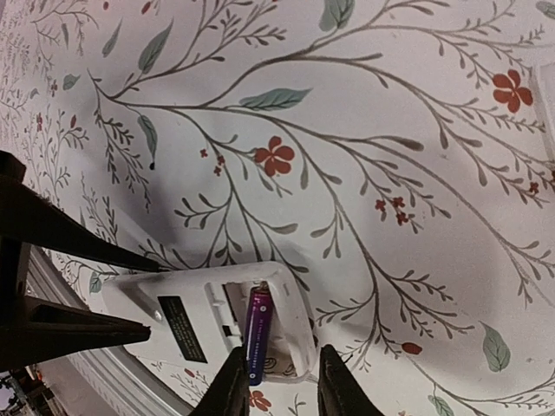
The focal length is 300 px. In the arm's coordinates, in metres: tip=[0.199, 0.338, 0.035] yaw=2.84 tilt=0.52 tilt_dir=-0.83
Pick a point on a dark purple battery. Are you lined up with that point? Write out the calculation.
Dark purple battery: at (261, 307)
Spot straight below the gripper: (299, 335)
Offset right in the image: about -0.015 m
Offset up in the image: about 0.011 m
Image right, in the arm's axes = (cos(yaw), sin(yaw)) = (cos(2.84), sin(2.84)) = (-0.955, 0.297)
Image up, in the arm's axes = (-sin(yaw), cos(yaw)) = (-0.297, -0.955)
Move = offset right * image right + offset up * image up = -0.015 * (-0.955, 0.297) + 0.011 * (-0.297, -0.955) = (0.011, -0.015) m
Goal = tip + move = (0.199, 0.338) + (0.011, -0.015) = (0.210, 0.323) m
Length of the move = sqrt(0.011^2 + (-0.015)^2) = 0.019 m
Lined up (within 0.02 m)? 0.019 < 0.02, so yes
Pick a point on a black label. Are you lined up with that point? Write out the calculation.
Black label: at (172, 305)
Spot straight below the gripper: (299, 335)
Offset right in the image: about -0.060 m
Offset up in the image: about 0.001 m
Image right, in the arm's axes = (cos(yaw), sin(yaw)) = (cos(2.84), sin(2.84)) = (-0.955, 0.297)
Image up, in the arm's axes = (-sin(yaw), cos(yaw)) = (-0.297, -0.955)
Move = offset right * image right + offset up * image up = -0.060 * (-0.955, 0.297) + 0.001 * (-0.297, -0.955) = (0.057, -0.019) m
Goal = tip + move = (0.199, 0.338) + (0.057, -0.019) = (0.256, 0.319) m
Length of the move = sqrt(0.057^2 + (-0.019)^2) = 0.060 m
Lined up (within 0.02 m)? 0.060 >= 0.02, so no
